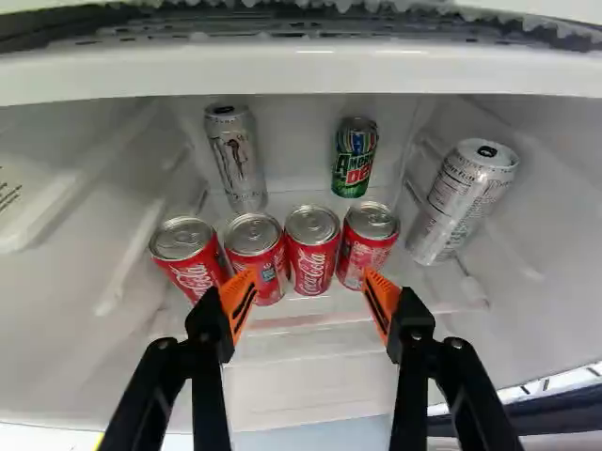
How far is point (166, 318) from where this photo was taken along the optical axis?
0.841 feet

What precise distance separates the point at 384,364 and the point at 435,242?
0.437m

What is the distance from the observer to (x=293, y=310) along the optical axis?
269 mm

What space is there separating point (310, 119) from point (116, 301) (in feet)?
1.075

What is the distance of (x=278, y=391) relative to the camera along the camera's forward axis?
1.729 feet

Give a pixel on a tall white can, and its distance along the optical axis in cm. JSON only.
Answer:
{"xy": [463, 202], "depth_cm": 22.8}

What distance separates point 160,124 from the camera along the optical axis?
0.912 feet

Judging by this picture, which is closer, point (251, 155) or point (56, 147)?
point (56, 147)

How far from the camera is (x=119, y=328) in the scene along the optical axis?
20.1cm

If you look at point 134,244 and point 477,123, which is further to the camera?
point 477,123

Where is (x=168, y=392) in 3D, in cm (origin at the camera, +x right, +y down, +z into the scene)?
(-7.0, 7.8, 11.0)

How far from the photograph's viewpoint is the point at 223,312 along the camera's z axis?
0.419 ft

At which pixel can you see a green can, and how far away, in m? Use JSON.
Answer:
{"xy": [356, 158], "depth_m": 0.343}

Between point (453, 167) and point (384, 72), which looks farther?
point (453, 167)

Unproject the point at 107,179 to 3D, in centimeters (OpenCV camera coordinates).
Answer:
(-18.1, -4.9, 19.8)

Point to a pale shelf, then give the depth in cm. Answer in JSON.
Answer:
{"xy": [342, 317], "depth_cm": 26.6}

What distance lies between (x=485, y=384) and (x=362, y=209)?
0.172 metres

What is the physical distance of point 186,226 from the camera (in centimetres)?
21.5

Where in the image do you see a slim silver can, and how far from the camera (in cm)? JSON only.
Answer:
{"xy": [237, 160], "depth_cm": 29.9}

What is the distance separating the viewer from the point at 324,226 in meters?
0.222

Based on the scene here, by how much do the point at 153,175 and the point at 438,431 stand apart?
589 mm
